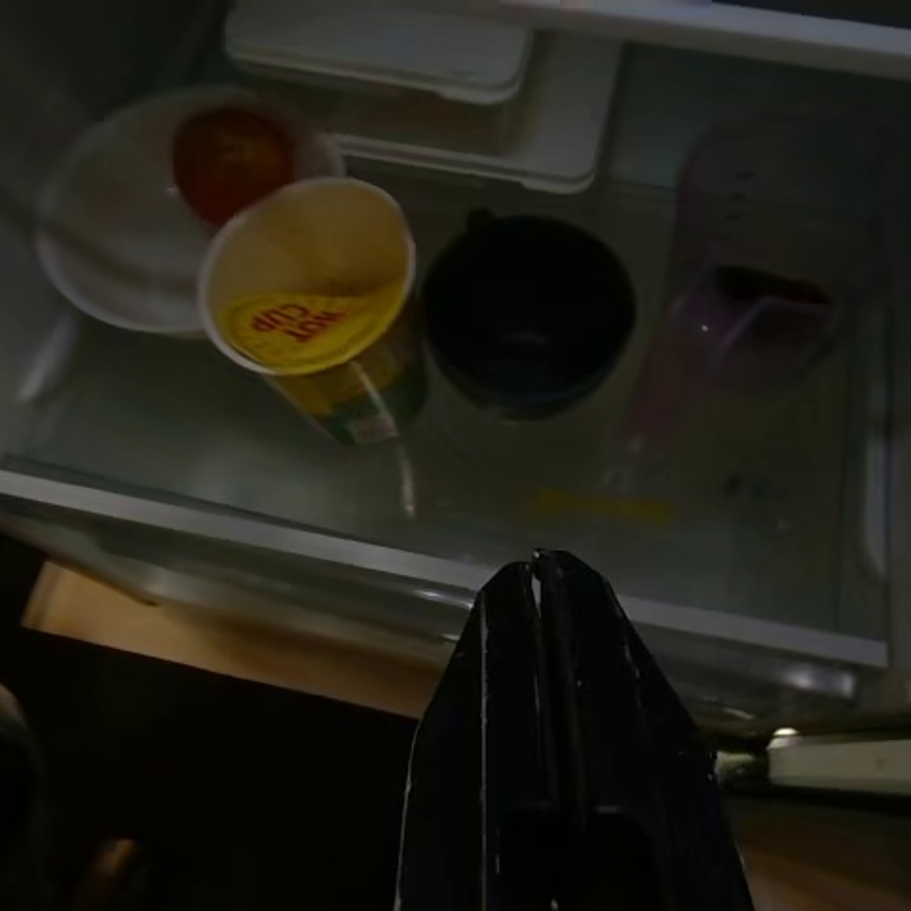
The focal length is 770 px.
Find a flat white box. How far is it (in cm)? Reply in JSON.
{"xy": [431, 78], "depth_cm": 35.5}
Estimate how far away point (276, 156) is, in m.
0.37
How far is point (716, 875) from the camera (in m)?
0.06
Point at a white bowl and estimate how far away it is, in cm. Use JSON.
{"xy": [118, 238], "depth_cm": 38.1}
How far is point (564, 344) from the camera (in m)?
0.35
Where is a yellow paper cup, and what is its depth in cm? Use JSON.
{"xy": [319, 314], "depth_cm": 31.2}
